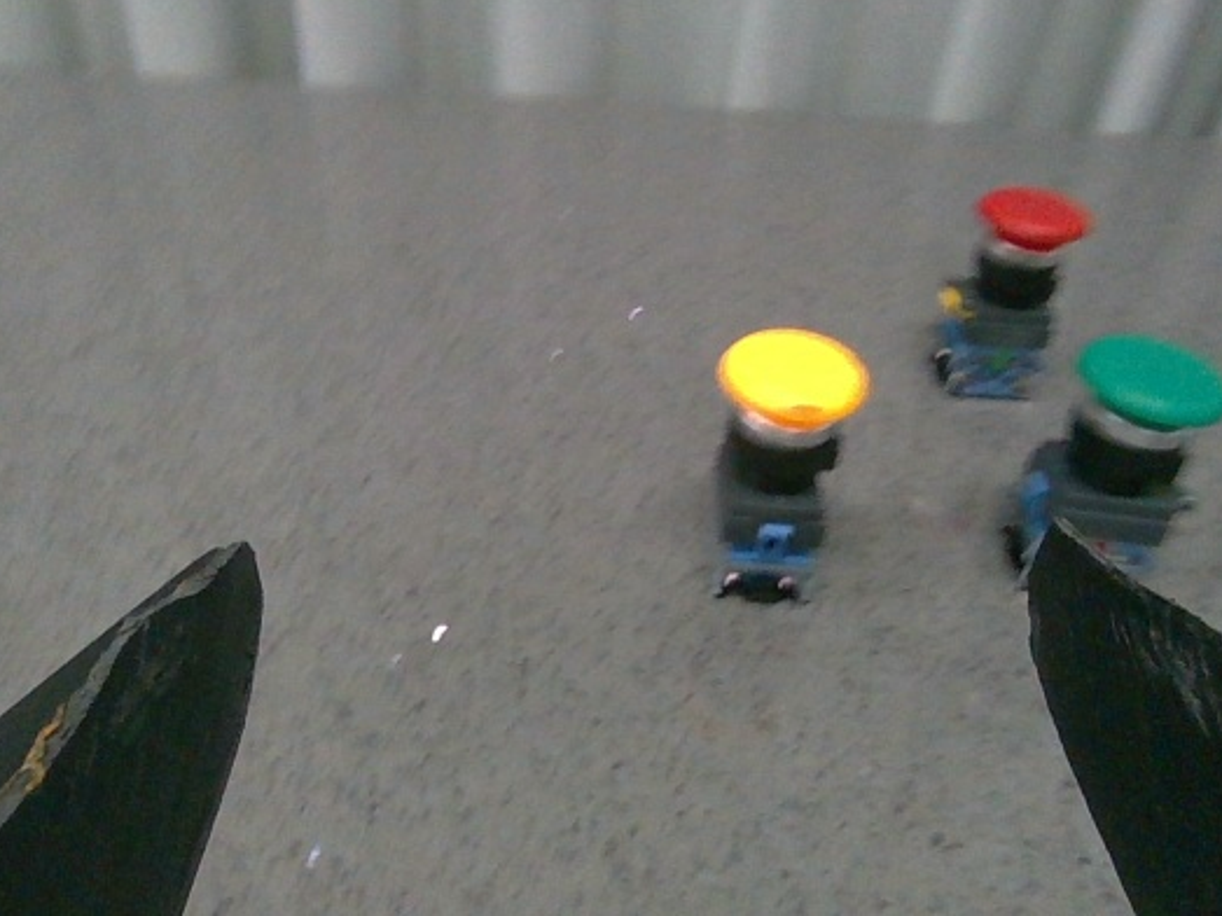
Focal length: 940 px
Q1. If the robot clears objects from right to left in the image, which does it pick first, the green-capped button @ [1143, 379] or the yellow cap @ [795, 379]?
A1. the green-capped button

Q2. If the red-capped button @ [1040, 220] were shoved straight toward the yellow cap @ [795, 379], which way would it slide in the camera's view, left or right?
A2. left

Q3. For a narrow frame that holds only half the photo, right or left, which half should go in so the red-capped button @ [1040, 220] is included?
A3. right

